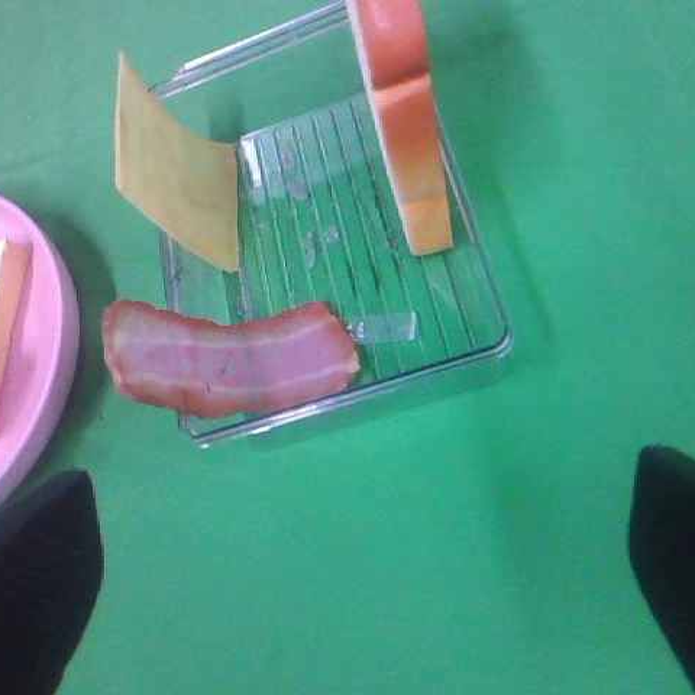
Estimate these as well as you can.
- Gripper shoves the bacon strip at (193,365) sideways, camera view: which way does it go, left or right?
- Left.
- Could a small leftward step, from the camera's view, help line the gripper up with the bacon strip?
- Yes.
